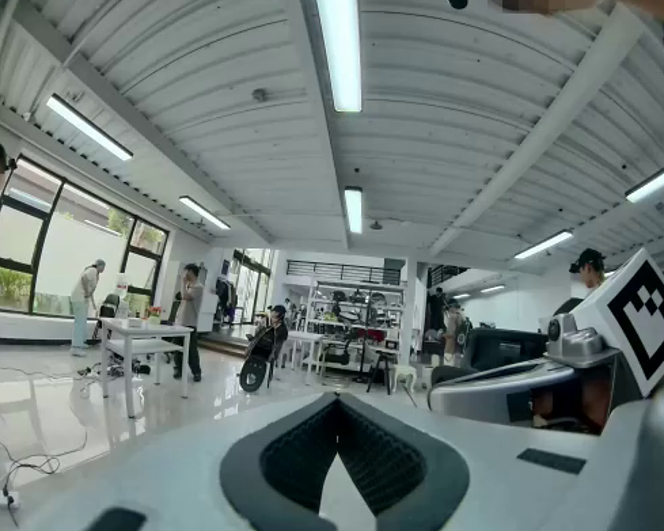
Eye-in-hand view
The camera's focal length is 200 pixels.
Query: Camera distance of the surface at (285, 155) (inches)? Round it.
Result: about 91 in
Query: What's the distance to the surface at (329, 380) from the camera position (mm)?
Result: about 3185 mm
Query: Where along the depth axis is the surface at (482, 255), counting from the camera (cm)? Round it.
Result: about 422 cm
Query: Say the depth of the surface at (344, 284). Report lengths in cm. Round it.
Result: about 420 cm
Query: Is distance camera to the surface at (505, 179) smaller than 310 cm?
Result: yep
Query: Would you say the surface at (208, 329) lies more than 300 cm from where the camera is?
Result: yep
